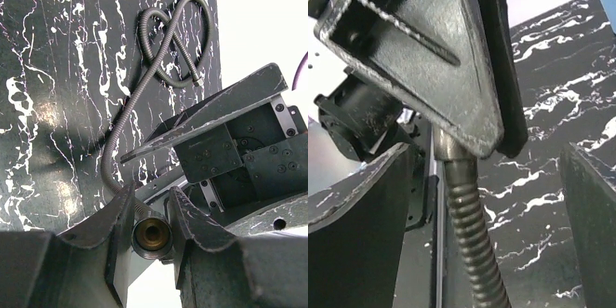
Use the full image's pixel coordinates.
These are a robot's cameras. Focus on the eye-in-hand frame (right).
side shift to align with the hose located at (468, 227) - Left: 0.006 metres.
